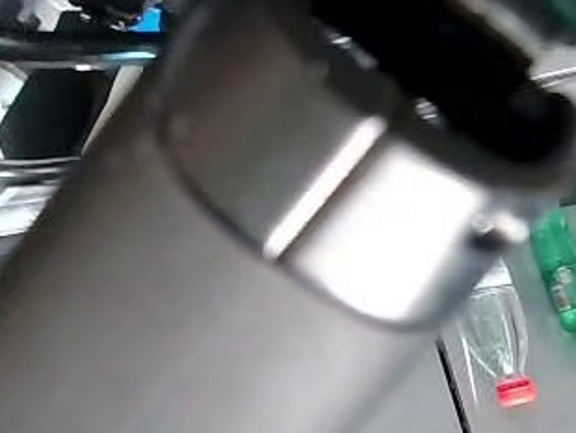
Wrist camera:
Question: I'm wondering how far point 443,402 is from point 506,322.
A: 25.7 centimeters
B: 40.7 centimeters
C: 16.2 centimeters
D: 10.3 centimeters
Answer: A

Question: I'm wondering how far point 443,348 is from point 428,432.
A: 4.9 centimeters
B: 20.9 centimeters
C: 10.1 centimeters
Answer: C

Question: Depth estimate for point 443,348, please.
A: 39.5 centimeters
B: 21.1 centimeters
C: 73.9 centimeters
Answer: C

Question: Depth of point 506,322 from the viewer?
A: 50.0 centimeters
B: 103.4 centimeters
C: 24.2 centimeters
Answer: A

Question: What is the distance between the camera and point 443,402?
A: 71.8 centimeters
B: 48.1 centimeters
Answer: A

